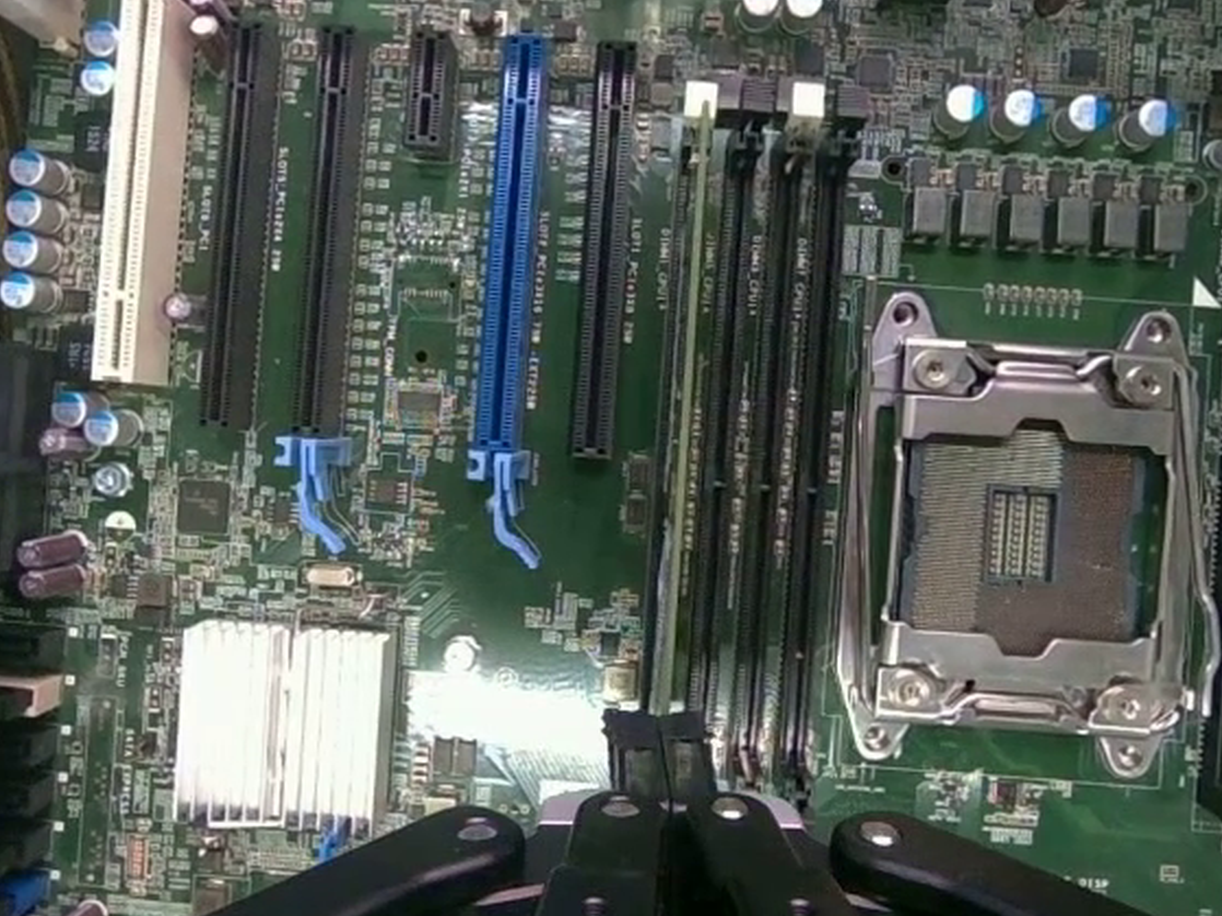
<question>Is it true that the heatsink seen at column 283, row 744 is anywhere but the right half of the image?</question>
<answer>yes</answer>
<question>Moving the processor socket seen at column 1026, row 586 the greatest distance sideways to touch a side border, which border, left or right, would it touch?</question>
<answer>left</answer>
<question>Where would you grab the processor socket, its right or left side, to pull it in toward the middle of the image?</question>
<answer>left</answer>
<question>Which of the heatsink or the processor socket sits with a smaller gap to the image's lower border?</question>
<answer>the heatsink</answer>
